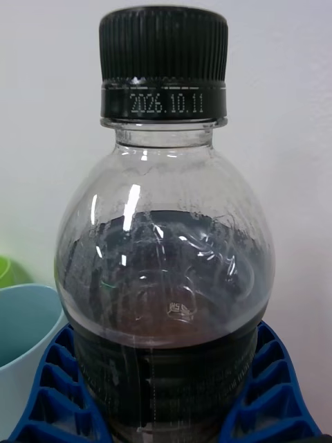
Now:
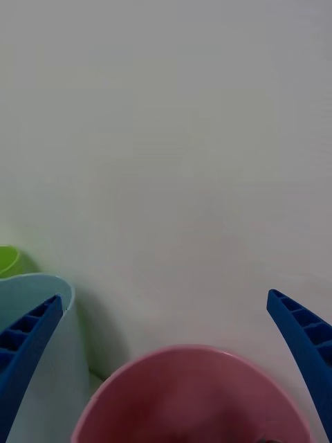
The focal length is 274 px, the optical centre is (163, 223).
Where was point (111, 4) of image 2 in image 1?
[80, 4]
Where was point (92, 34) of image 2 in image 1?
[62, 37]
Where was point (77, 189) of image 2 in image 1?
[58, 198]
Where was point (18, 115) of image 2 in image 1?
out of view
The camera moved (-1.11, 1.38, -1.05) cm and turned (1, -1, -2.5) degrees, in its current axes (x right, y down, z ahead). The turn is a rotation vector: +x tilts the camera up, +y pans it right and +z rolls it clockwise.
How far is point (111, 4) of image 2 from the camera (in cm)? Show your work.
Same point in image 1: (80, 4)
Lens distortion: too large to triangulate
Depth by eye ≈ 23.5 cm
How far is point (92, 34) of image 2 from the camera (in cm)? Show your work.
Same point in image 1: (62, 37)
Lens distortion: too large to triangulate
Depth by eye ≈ 25.6 cm
